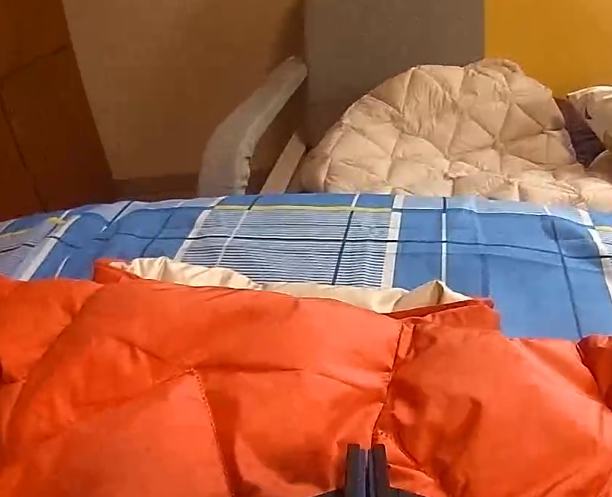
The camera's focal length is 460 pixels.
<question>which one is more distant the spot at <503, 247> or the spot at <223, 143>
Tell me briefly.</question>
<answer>The farther one is the spot at <223, 143>.</answer>
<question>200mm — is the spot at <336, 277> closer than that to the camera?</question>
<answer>no</answer>
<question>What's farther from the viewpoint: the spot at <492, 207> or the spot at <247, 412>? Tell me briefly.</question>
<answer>The farther one is the spot at <492, 207>.</answer>
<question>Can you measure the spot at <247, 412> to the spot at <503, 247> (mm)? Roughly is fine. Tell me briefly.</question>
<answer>It's about 266mm.</answer>
